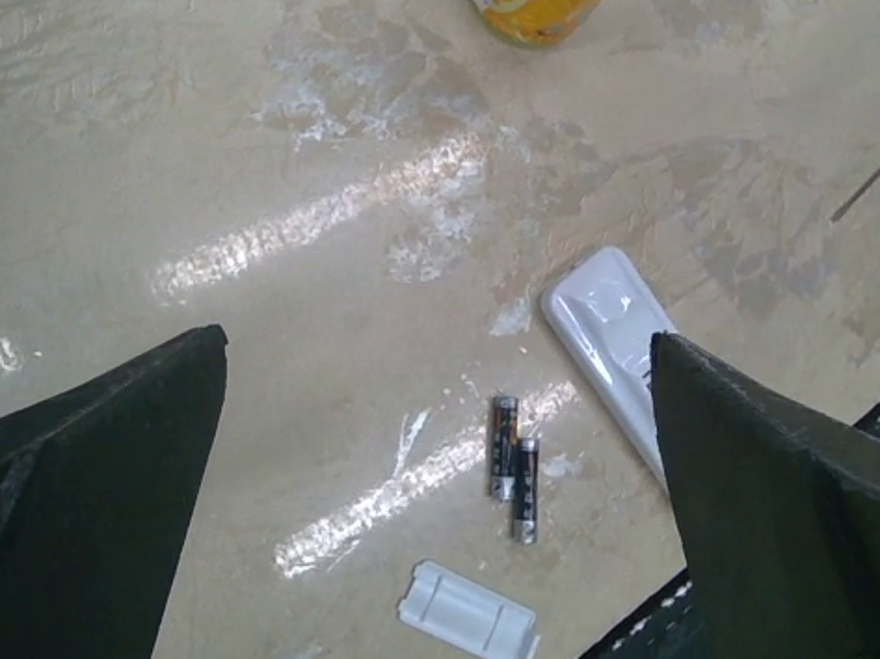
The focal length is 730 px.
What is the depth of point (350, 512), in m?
0.285
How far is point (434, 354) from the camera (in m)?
0.311
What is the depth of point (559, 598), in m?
0.308
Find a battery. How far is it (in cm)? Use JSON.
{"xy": [503, 473], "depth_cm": 30.6}
